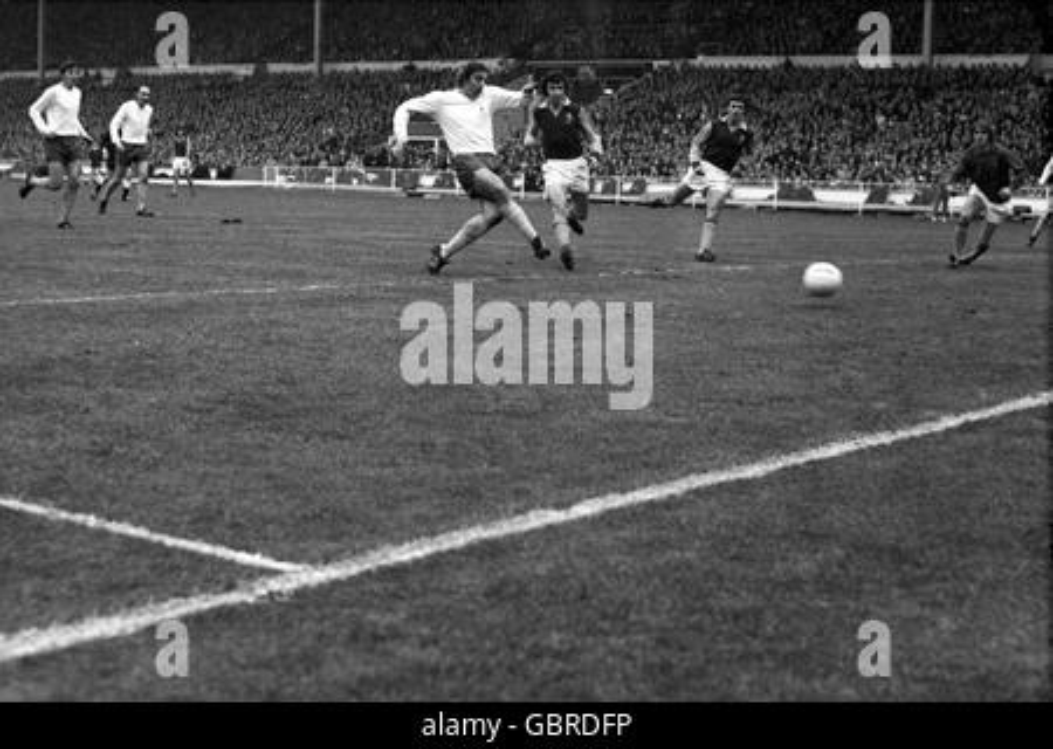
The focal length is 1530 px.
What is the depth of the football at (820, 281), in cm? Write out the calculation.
Endpoints: (801, 279), (843, 279)
Physical size ≈ 33.3 cm
Size in the image = 843 - 801 = 42 px
Depth = focal length * physical size / size in the image = 1530 * 33.3 / 42 = 1213.1 cm
